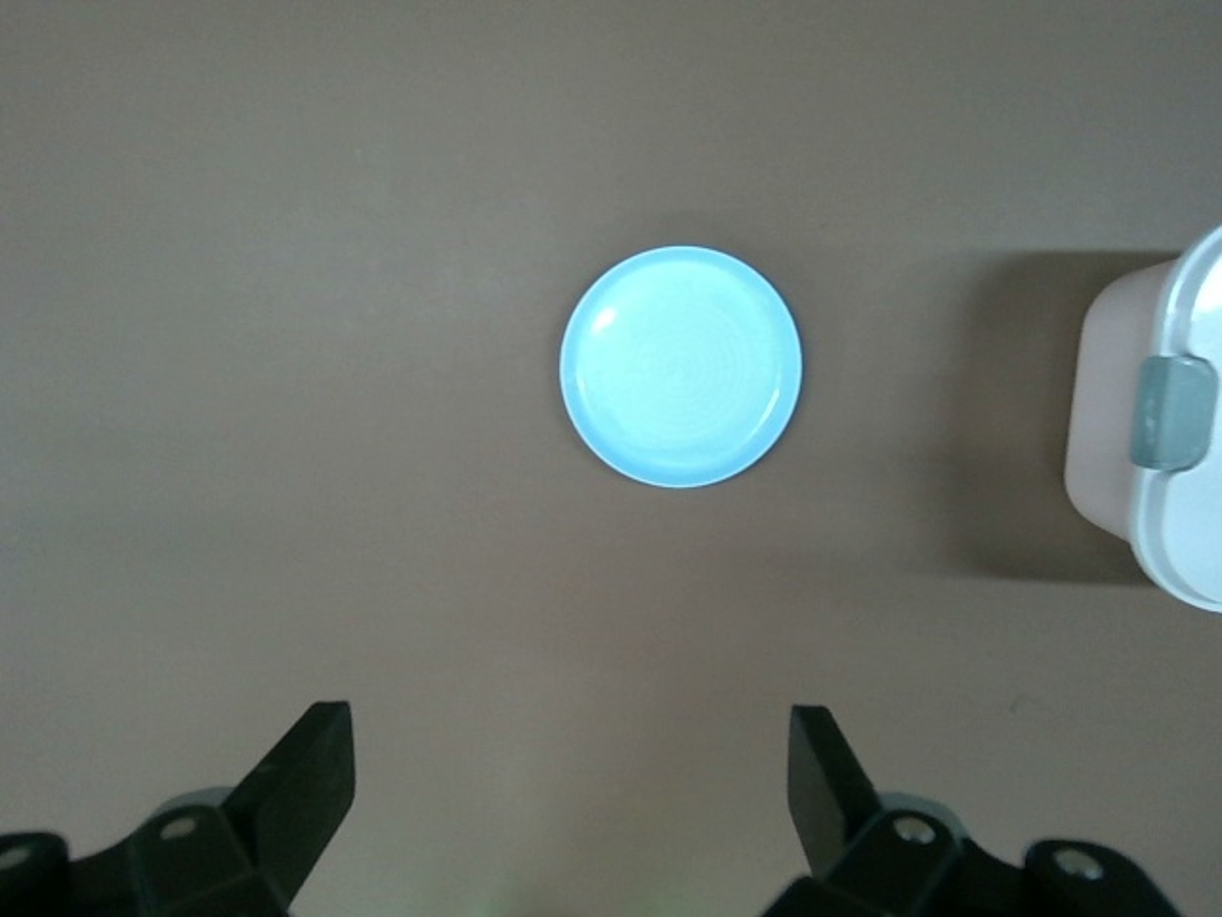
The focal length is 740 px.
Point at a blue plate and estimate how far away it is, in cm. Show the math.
Pixel: (682, 369)
Edge pixels: (560, 367), (802, 367)
Apparent size = 802 - 560 = 242 px
Real size: about 18.8 cm
Depth = focal length * real size / apparent size = 740 * 18.8 / 242 = 57.5 cm
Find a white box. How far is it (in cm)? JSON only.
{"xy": [1156, 447], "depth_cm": 42.6}
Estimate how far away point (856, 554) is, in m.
0.60
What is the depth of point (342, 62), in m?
0.58
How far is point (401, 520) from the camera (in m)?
0.63
